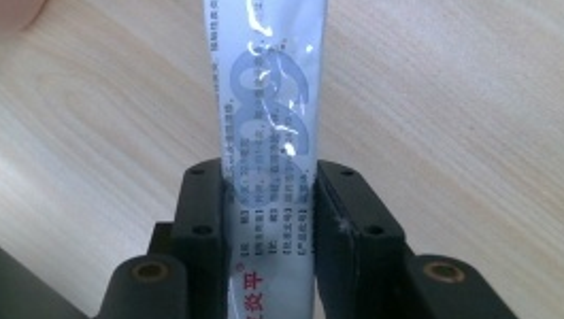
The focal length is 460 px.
Operator: For this image, determine the depth of the tube at column 267, row 128. Measure in centimeters. Round it.
Robot: 9 cm
Operator: Is the surface at column 156, row 162 nearer to the point the photo was taken from than the surface at column 352, row 177? Answer yes or no.
Robot: no
Operator: Please identify which of the surface at column 347, row 200 and the surface at column 60, row 222 is nearest the camera.
Robot: the surface at column 347, row 200
Operator: I wonder if the surface at column 252, row 49 is further away from the camera than the surface at column 467, row 158. Answer yes or no.
Robot: no
